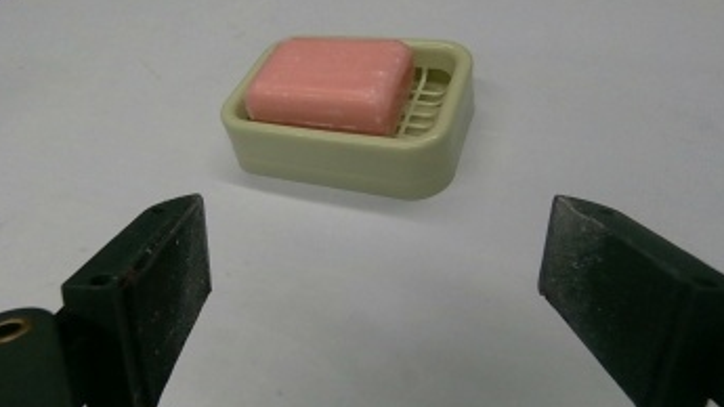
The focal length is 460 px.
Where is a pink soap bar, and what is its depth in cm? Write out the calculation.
Position in the image: (330, 84)
Edge pixels: (257, 74), (405, 89)
Size in the image = sqrt((405 - 257)**2 + (89 - 74)**2) = 149 px
Actual size ~ 7.6 cm
Depth = focal length * actual size / size in the image = 460 * 7.6 / 149 = 23.5 cm
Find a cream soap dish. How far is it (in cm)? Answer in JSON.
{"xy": [351, 160], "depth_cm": 21.5}
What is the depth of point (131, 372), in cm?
6.8
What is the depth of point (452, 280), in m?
0.190
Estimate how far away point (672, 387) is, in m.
0.068
